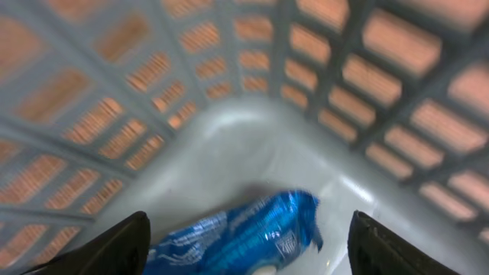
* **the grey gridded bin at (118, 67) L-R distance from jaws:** Left by 56 mm.
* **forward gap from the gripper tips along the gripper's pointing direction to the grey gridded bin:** 42 mm.
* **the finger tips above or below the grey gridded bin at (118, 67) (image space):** Below.
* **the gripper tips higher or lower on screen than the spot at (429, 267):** Higher.
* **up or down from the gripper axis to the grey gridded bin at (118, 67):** Up.
